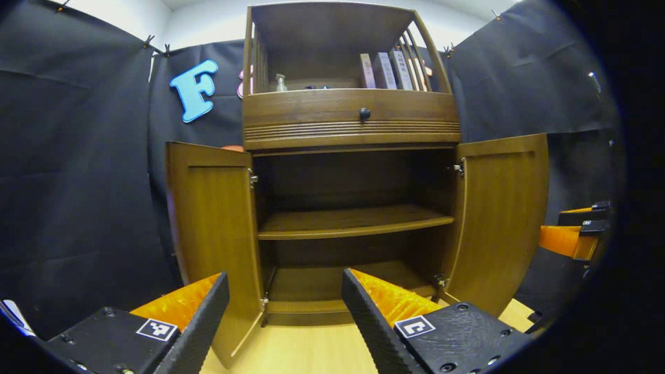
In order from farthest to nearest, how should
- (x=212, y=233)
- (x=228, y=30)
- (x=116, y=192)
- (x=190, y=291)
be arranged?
(x=228, y=30)
(x=116, y=192)
(x=212, y=233)
(x=190, y=291)

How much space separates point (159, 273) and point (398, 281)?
3.401 feet

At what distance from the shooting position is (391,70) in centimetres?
68.3

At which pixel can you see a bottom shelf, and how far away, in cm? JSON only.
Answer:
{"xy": [327, 282], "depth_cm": 75.9}

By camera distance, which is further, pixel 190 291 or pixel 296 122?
pixel 296 122

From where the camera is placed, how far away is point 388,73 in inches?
27.01

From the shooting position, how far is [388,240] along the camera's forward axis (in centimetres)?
94.1

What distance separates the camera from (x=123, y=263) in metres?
0.565

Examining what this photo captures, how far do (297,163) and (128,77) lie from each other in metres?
0.919

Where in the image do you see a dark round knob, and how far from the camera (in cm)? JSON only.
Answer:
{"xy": [364, 114], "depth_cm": 47.4}

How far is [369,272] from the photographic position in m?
0.815

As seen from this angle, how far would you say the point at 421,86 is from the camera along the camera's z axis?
671 mm

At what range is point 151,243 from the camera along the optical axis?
2.462ft

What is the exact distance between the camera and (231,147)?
89.6 centimetres

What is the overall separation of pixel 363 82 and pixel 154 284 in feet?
4.329

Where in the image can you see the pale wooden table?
[299,371]

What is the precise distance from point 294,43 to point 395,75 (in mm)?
407

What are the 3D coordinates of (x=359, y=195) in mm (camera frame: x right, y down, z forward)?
(110, 38, 914)

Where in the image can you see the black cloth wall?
(51,186)

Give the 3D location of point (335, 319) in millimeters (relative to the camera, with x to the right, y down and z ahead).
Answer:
(32, 474, 605)

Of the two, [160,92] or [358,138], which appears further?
[160,92]
